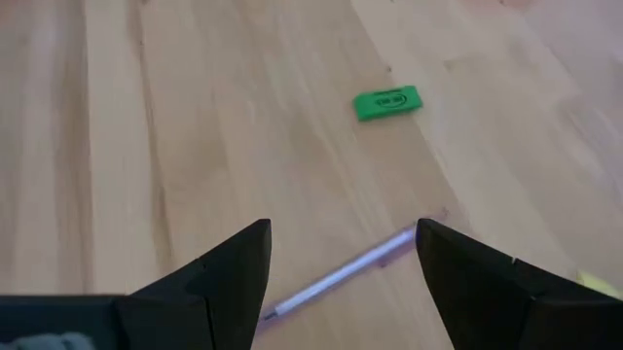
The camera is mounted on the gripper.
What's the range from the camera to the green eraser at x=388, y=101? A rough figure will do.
The camera sees the green eraser at x=388, y=101 at a depth of 23cm.

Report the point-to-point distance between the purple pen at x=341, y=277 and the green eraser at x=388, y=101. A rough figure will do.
The purple pen at x=341, y=277 and the green eraser at x=388, y=101 are 13cm apart.

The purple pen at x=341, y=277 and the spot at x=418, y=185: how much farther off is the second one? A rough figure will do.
Along the viewing axis, the spot at x=418, y=185 lies beyond the purple pen at x=341, y=277 by 3cm.

